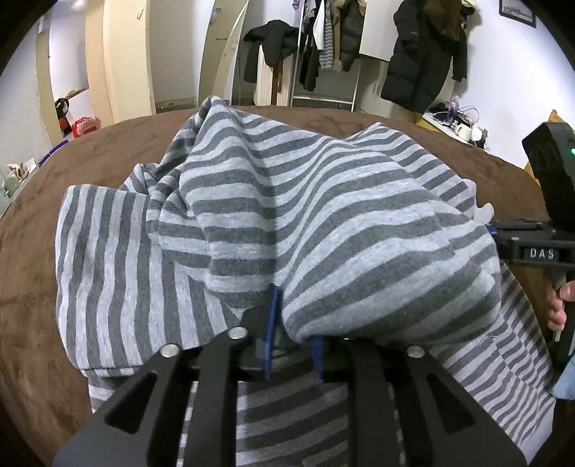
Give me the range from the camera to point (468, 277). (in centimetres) 6.2 centimetres
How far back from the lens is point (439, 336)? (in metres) 0.068 metres
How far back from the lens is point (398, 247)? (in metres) 0.071 metres
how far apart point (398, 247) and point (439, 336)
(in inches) 1.7 inches
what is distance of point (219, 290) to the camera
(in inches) 4.2 inches
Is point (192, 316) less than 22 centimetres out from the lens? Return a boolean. true
